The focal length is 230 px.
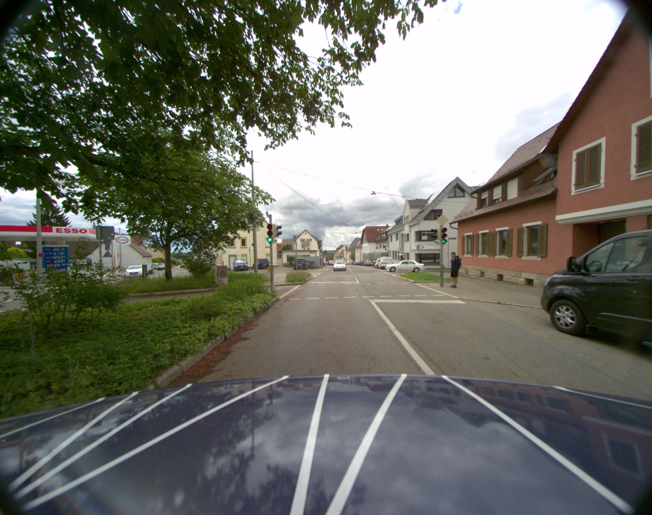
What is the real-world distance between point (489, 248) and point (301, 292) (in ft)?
41.1

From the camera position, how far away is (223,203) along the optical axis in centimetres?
588

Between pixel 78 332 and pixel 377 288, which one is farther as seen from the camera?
pixel 377 288

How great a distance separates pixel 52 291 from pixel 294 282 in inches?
374

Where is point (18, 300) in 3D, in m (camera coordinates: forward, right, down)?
(3.96, -5.33, 0.69)

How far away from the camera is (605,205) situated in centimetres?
775

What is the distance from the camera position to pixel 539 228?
35.8ft

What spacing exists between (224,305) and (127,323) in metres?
1.93

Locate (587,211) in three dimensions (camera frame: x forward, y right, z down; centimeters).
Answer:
(832, 947, -177)

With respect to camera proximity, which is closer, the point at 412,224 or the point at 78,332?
the point at 78,332

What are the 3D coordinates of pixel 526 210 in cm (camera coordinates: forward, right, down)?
(1160, 1009, -249)

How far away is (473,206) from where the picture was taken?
58.7 feet

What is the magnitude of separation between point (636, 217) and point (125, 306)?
13.6m

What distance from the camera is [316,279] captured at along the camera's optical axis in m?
17.6

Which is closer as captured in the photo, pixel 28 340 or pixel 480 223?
pixel 28 340

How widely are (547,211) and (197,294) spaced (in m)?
16.5

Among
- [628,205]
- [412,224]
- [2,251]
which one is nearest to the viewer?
[628,205]

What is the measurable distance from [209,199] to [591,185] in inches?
499

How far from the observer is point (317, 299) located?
354 inches

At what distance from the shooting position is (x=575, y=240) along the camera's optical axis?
908cm

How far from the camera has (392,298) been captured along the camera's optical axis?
9.17m

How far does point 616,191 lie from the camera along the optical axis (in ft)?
24.3

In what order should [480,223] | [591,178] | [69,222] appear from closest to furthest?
[69,222] → [591,178] → [480,223]
